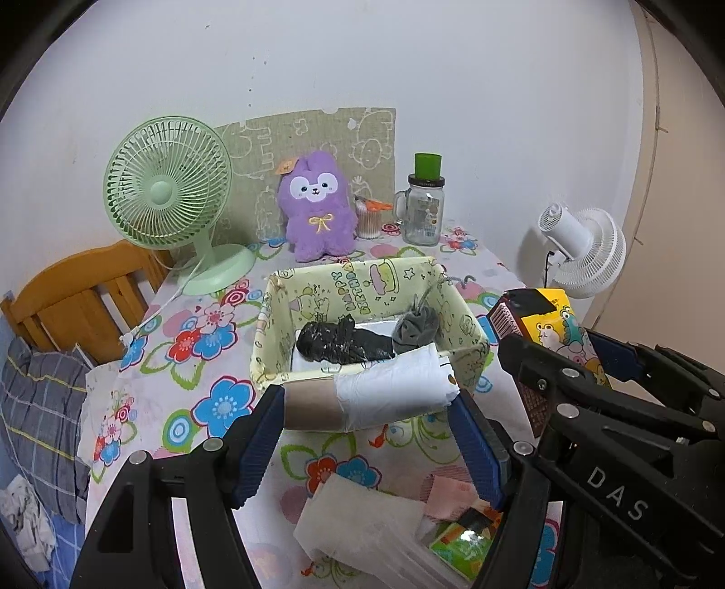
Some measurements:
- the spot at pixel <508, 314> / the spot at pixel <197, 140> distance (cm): 41.2
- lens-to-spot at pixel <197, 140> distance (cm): 27.3
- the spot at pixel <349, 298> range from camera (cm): 33.2
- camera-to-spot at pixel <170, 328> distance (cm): 38.0
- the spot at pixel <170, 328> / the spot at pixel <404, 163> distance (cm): 57.8
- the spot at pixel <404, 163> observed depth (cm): 56.0
